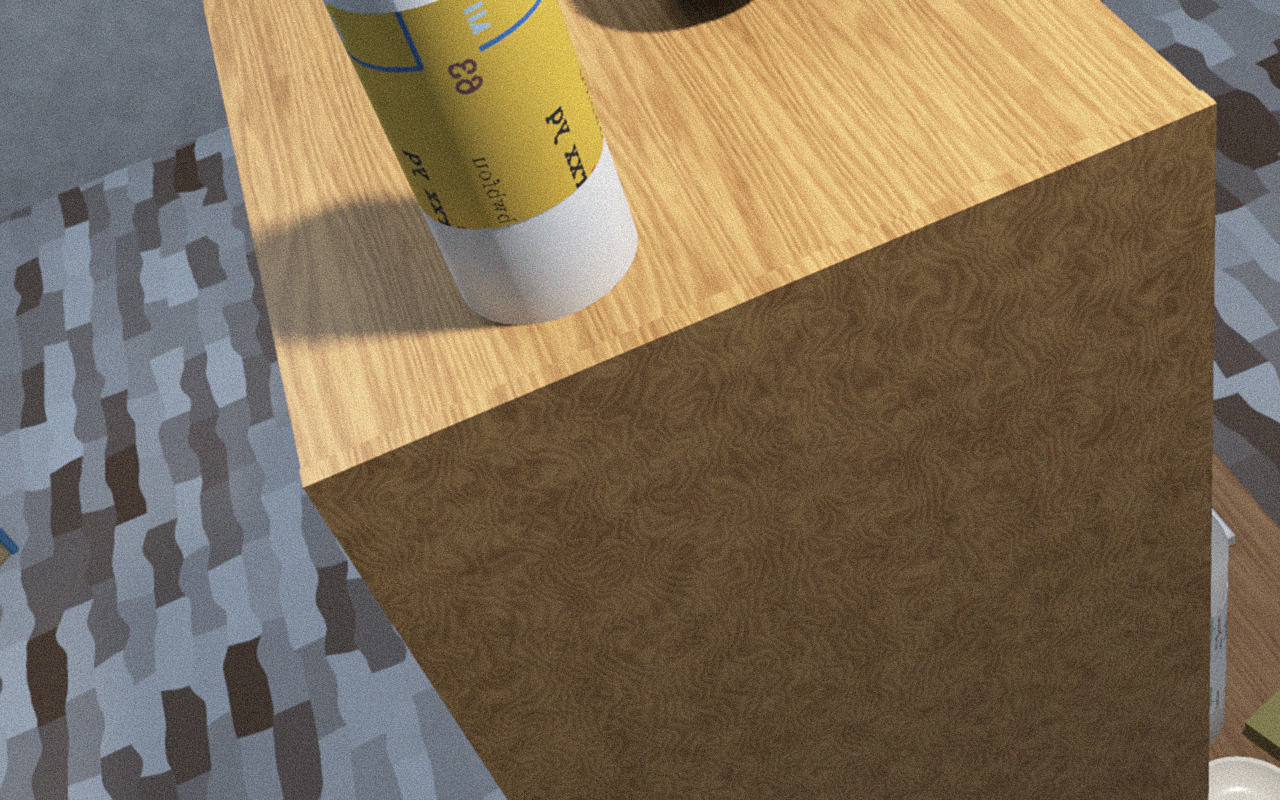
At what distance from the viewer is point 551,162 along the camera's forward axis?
0.440 meters

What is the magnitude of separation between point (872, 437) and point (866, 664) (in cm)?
12.6

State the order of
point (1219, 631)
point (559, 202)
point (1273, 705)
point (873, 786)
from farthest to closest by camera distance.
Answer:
point (1273, 705)
point (1219, 631)
point (873, 786)
point (559, 202)

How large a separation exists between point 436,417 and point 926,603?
8.83 inches

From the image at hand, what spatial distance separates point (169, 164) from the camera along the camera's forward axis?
3.594 metres

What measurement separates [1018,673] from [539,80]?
1.141 ft

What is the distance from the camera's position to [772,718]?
1.994 feet

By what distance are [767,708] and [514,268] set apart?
0.230 metres

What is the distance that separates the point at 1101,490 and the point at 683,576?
0.164 m

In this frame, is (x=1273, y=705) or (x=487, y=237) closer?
(x=487, y=237)

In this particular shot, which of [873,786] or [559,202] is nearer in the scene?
[559,202]

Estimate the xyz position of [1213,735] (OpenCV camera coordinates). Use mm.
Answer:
(377, 221, 1020)

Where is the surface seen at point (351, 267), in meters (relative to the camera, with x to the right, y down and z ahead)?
(-0.097, -0.045, 0.521)

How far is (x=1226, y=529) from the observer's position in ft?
3.661

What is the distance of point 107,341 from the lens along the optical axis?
10.492 feet

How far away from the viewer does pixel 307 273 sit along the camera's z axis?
52.5 cm

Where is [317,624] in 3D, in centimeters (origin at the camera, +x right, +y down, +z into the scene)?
(-52.8, 36.7, 253.5)

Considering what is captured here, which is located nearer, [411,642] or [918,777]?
[411,642]

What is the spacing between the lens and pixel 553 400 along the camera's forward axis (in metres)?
0.462

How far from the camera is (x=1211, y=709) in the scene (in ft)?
3.260

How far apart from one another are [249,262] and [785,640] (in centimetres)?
284.3

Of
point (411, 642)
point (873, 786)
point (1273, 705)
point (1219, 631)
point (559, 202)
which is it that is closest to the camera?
point (559, 202)

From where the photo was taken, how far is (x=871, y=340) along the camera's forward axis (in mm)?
486
